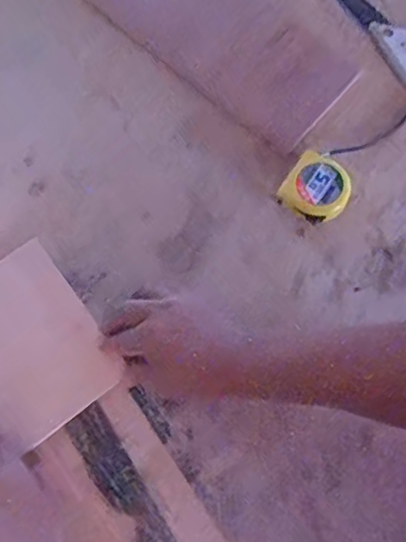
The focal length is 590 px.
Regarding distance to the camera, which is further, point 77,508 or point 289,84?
point 289,84

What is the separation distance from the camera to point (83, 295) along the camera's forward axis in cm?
58.9

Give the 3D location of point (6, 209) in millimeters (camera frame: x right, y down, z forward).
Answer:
(-204, -64, 612)

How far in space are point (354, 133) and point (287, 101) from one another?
0.267ft

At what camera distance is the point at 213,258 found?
590mm

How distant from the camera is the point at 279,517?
545 millimetres

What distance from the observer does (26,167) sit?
615 millimetres

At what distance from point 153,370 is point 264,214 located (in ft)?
0.628

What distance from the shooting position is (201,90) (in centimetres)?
64.4

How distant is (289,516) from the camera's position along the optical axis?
0.545 meters

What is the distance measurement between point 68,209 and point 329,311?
284 mm

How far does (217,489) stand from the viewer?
550 millimetres

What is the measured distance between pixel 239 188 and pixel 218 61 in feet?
0.509

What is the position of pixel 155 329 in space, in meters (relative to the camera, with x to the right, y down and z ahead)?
(-0.046, 0.057, 0.572)

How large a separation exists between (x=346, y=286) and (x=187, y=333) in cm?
16.7

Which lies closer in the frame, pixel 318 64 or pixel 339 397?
pixel 339 397

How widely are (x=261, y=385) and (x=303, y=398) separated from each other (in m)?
0.041

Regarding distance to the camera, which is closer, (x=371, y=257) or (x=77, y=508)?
(x=77, y=508)

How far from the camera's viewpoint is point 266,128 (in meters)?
0.633

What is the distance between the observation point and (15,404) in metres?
0.565

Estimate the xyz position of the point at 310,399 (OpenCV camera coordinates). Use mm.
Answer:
(101, 120, 553)
